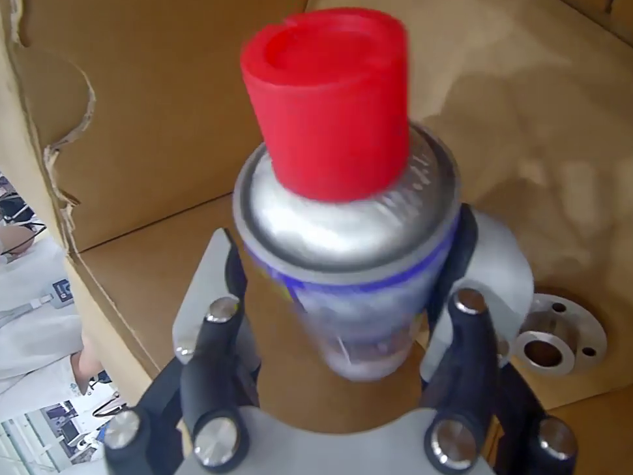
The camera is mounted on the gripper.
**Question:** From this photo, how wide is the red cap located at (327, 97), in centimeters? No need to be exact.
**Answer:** Roughly 3cm.

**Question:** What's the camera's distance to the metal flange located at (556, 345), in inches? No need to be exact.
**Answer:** Somewhere near 6in.

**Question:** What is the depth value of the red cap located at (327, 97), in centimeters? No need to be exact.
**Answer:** The red cap located at (327, 97) sits about 6cm away.

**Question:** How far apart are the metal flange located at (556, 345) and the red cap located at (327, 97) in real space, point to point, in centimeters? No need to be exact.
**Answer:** Around 17cm, point to point.

